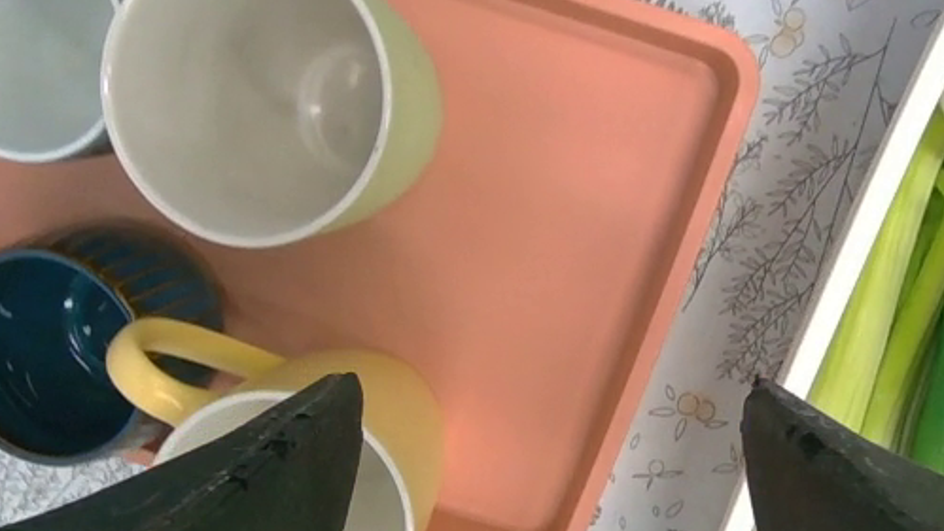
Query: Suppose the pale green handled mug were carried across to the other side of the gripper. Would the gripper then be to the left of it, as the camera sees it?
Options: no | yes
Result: yes
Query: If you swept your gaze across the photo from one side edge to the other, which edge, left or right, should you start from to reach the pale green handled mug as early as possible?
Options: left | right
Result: left
